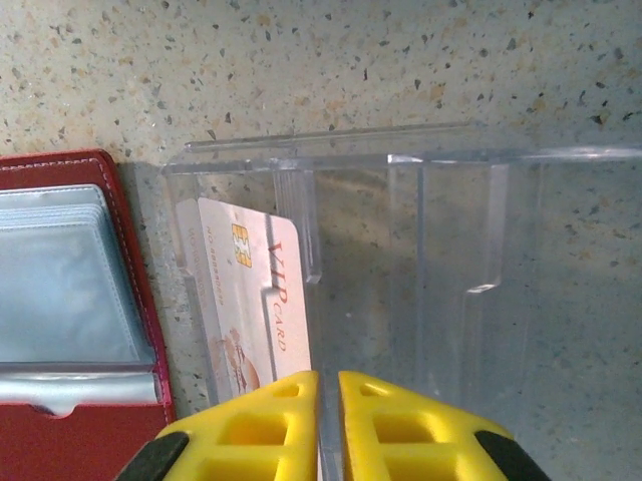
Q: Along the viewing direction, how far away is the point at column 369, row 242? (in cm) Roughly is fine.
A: Around 13 cm.
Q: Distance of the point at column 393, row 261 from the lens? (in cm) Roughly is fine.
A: Around 13 cm.
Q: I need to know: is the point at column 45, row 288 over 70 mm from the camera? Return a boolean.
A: True
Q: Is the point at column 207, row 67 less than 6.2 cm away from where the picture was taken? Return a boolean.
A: False
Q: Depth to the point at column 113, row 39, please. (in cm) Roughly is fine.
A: Around 12 cm.
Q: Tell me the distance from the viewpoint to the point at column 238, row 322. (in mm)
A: Around 122 mm.
